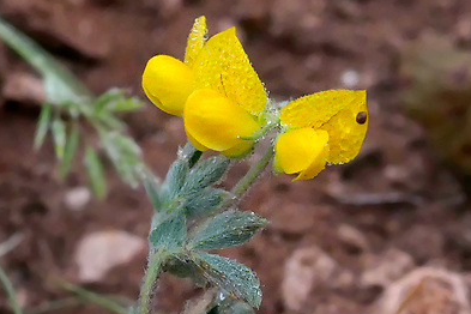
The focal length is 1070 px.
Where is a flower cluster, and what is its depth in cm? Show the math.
Pixel: (249, 108)
Opposite edges: (146, 65), (360, 149)
Apparent size = sqrt((360 - 146)**2 + (149 - 65)**2) = 230 px
Actual size ~ 2.9 cm
Depth = focal length * actual size / apparent size = 1070 * 2.9 / 230 = 13.5 cm
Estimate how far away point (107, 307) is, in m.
0.214
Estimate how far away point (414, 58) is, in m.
0.263
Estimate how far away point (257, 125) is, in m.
0.136
